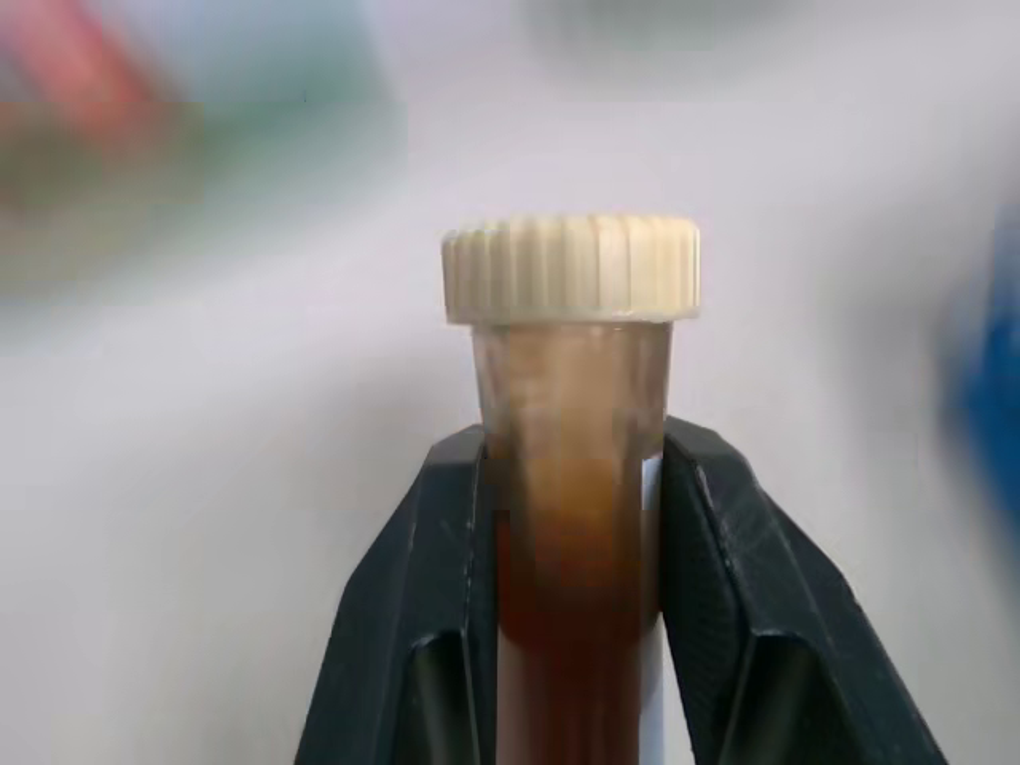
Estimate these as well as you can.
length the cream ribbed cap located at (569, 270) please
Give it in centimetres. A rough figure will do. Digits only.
3
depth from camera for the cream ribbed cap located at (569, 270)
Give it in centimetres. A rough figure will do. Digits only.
7
